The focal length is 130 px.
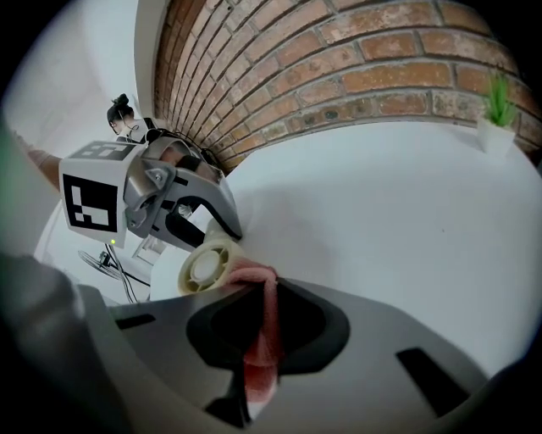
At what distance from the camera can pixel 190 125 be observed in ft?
2.025

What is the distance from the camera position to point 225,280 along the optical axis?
4.03 inches

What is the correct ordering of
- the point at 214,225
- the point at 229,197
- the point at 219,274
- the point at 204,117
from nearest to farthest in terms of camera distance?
the point at 219,274
the point at 229,197
the point at 214,225
the point at 204,117

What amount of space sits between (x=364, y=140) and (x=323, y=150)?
8.1cm

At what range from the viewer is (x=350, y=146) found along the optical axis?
19.7 centimetres

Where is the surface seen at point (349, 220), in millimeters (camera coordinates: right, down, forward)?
(78, 7, 116)

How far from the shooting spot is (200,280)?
9.2cm

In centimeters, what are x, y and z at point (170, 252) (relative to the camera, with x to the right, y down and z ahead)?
(-28.1, 10.8, 29.7)

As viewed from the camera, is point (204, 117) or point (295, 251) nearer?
point (295, 251)

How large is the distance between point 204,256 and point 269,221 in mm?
95

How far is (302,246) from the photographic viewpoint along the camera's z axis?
127mm

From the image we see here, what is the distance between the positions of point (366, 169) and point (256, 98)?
0.388 m

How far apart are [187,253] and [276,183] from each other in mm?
237

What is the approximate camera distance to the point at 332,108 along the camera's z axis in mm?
241

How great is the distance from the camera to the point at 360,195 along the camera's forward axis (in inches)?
4.99

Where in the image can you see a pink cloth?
(261, 335)

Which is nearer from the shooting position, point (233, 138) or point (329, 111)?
point (329, 111)

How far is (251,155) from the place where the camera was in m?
0.490
